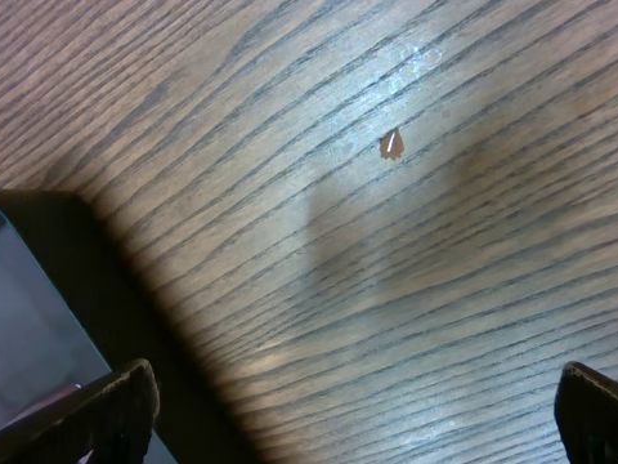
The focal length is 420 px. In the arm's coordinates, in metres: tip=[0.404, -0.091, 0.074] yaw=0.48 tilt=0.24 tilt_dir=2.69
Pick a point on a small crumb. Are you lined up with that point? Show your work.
Small crumb: pixel (390, 145)
Where the gripper would land: (382, 272)
Gap right in the image ≈ 0.002 m
Gap up in the image ≈ 0.051 m
Image right, in the arm's axes = (cos(yaw), sin(yaw)) = (cos(0.48), sin(0.48)) = (0.887, 0.462)
Image up, in the arm's axes = (-sin(yaw), cos(yaw)) = (-0.462, 0.887)
Move = gap right × image right + gap up × image up = 0.002 × (0.887, 0.462) + 0.051 × (-0.462, 0.887) = (-0.022, 0.046) m
Target = tip + move = (0.404, -0.091) + (-0.022, 0.046) = (0.382, -0.045) m
Length of the move = √((-0.022)² + 0.046²) = 0.051 m
Lined up (within 0.02 m)? 0.051 ≥ 0.02, so no
